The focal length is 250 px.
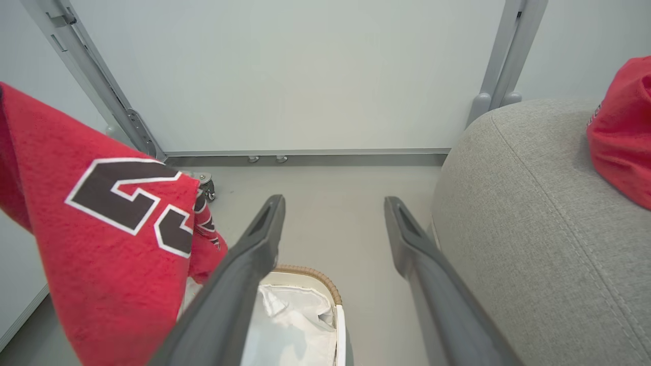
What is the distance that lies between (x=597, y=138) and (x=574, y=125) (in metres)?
0.083

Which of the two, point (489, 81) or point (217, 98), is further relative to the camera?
point (217, 98)

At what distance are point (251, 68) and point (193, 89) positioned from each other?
0.600 feet

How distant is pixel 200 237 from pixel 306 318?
0.282 metres

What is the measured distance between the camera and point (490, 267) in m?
0.265

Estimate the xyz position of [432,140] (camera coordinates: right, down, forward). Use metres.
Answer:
(0.297, -0.117, 0.687)

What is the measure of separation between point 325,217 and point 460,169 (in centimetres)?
37.3

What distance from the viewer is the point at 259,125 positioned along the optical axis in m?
0.716

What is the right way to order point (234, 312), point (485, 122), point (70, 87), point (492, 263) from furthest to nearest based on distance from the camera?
point (70, 87) > point (485, 122) > point (492, 263) > point (234, 312)

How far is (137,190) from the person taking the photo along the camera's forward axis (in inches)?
6.48

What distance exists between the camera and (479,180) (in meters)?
0.312

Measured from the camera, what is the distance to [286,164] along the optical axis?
84.1 cm

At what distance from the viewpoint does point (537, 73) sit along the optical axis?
0.540m

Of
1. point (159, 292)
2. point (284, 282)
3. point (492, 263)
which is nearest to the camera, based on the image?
point (159, 292)

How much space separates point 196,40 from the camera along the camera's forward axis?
1.878 feet

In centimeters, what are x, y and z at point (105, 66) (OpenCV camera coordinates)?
(-58.5, -30.7, 63.4)

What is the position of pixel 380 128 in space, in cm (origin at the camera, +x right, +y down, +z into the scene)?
(15.1, -14.7, 68.0)

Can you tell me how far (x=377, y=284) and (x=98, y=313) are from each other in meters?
0.464

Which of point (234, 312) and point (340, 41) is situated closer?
point (234, 312)

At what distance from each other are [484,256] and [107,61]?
924mm

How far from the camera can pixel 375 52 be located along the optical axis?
553mm

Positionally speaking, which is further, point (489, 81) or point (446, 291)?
point (489, 81)

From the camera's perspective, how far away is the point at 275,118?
2.276ft
